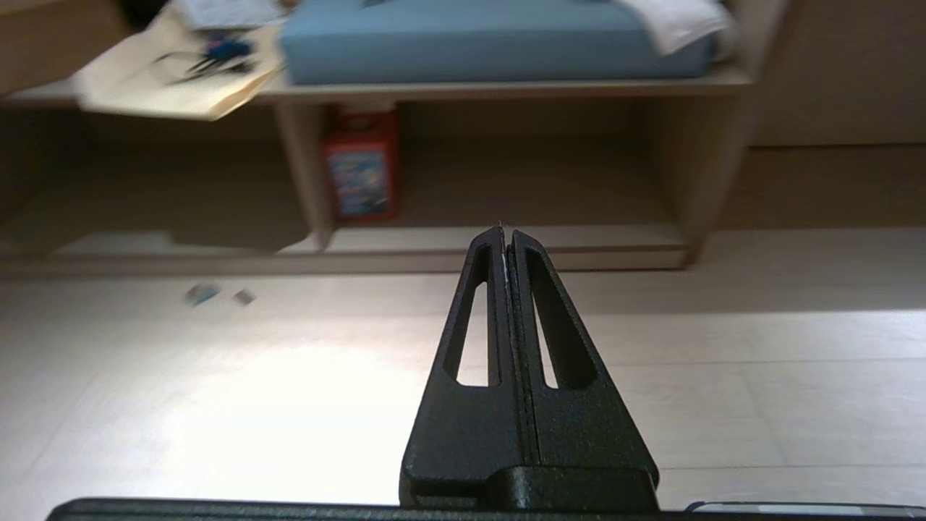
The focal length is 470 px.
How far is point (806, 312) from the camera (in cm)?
95.8
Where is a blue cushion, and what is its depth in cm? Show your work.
Location: (400, 40)
Edge pixels: (281, 42), (647, 36)
Size in pixels = sqrt((647 - 281)^2 + (42 - 36)^2) = 366 px
Physical size: about 58.5 cm
Distance from the camera = focal length * physical size / size in pixels = 470 * 58.5 / 366 = 75.1 cm
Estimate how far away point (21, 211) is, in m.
1.12
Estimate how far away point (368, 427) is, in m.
0.79
